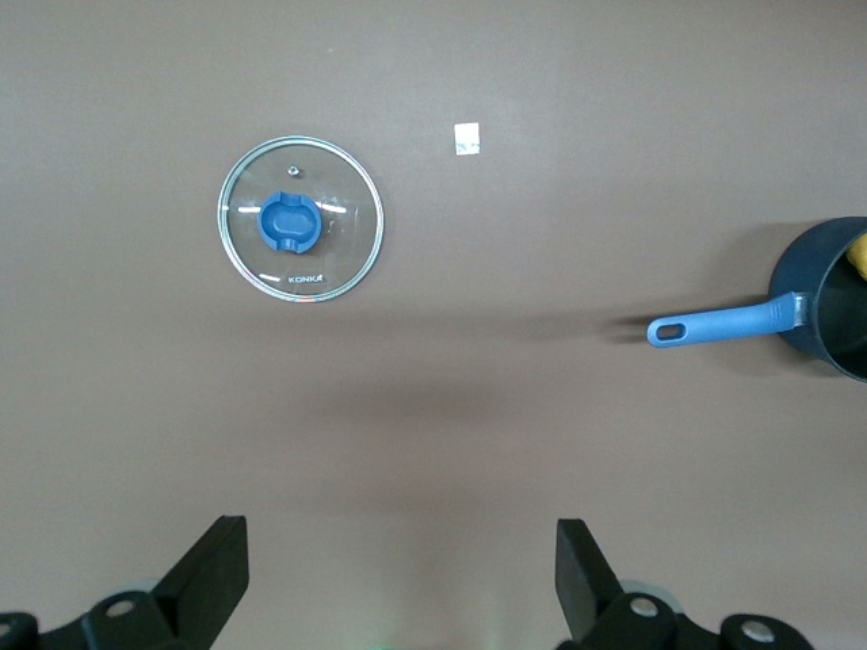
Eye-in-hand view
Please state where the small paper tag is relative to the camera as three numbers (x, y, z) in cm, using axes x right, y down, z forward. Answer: [3.0, -20.0, 54.2]
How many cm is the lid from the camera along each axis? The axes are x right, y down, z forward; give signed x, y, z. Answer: [-13.2, -11.0, 51.3]
